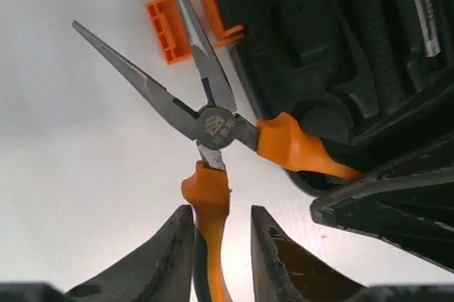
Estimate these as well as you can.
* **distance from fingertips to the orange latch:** 0.14 metres
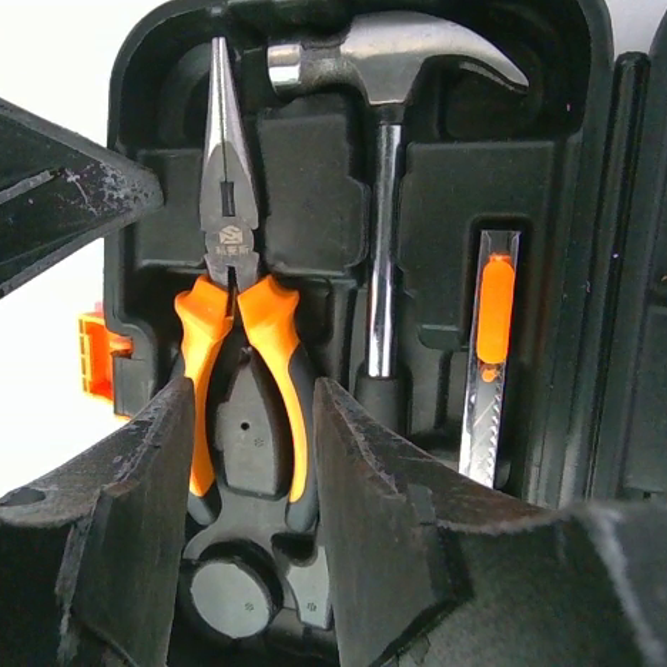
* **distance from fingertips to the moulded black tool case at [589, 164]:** 0.10 metres
